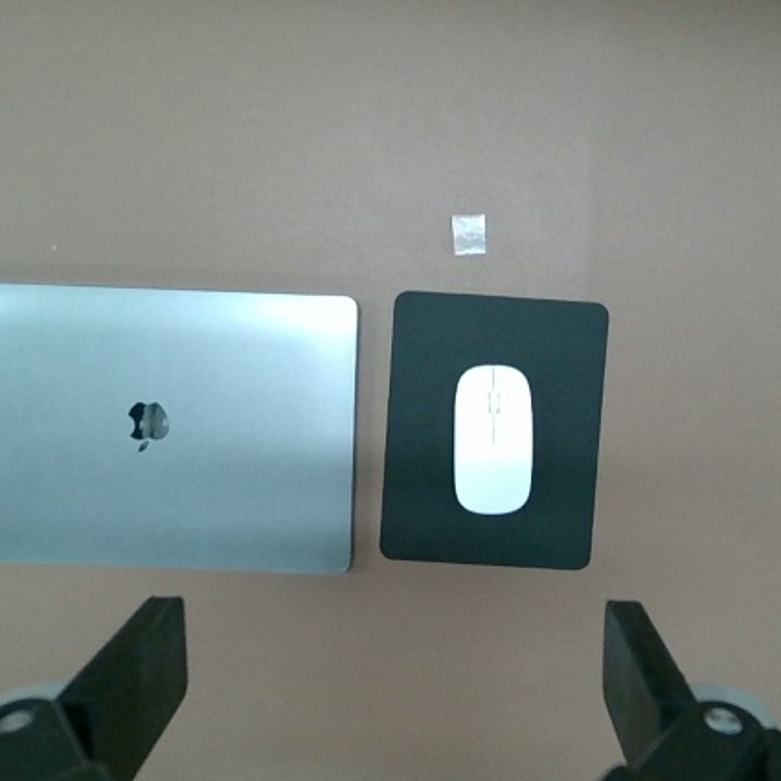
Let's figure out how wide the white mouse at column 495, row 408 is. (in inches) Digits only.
2.3

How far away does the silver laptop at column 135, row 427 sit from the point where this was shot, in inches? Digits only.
20.7

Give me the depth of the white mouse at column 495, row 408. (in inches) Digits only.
20.9

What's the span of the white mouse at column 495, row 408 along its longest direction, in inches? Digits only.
4.4

